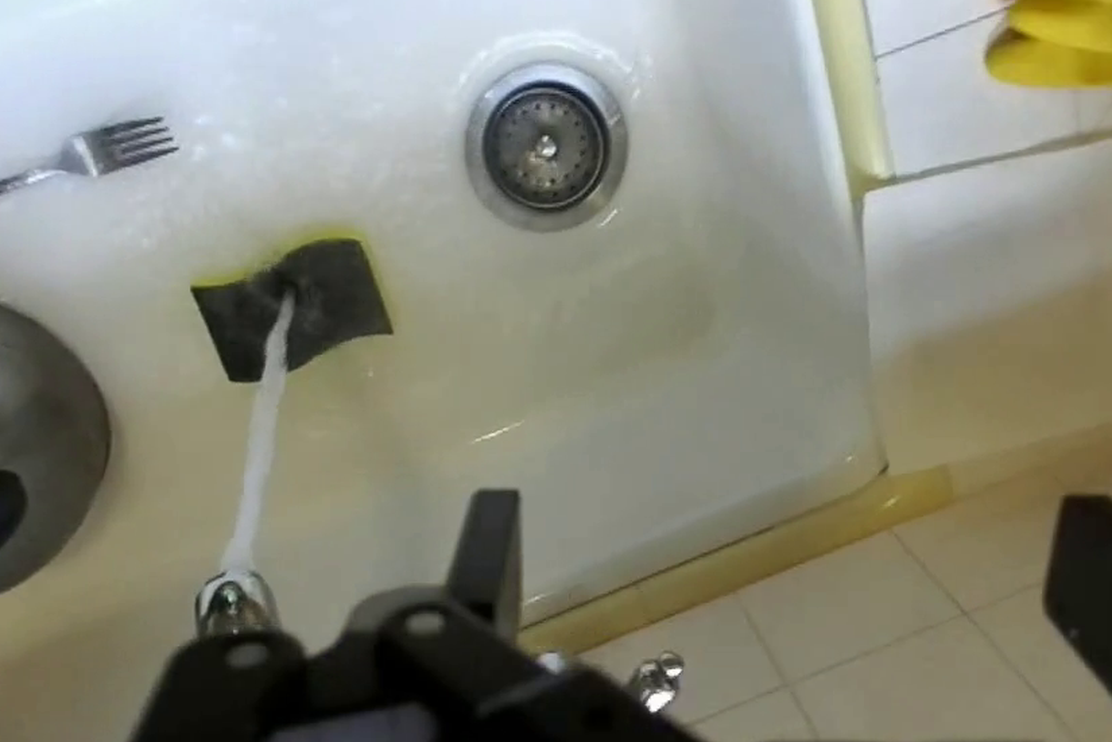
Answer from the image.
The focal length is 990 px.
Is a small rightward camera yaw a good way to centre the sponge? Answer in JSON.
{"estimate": "no"}
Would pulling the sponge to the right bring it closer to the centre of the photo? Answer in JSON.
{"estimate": "yes"}
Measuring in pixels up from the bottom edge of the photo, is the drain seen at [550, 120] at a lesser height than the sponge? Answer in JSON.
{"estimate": "no"}
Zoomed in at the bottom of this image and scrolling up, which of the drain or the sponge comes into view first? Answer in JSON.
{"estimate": "the sponge"}
